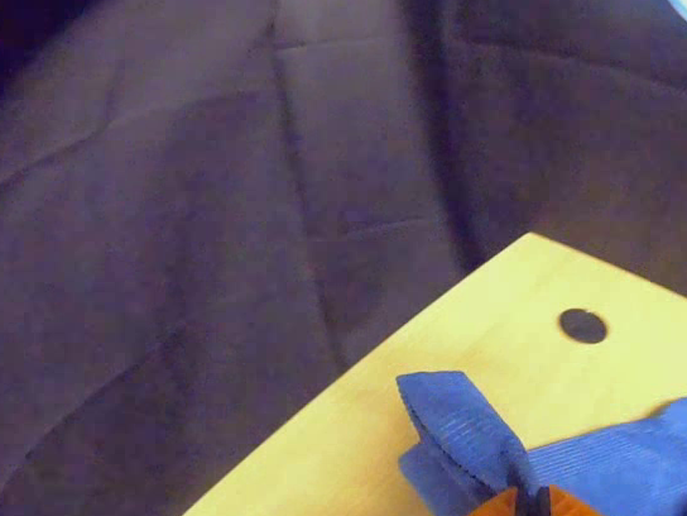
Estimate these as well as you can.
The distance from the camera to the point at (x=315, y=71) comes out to 507 mm.
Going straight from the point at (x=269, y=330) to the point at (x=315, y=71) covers 429 mm.
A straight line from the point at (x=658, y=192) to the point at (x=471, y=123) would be 223 mm long.
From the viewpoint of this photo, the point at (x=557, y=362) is 294 mm away.
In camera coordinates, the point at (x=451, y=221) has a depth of 535 mm.
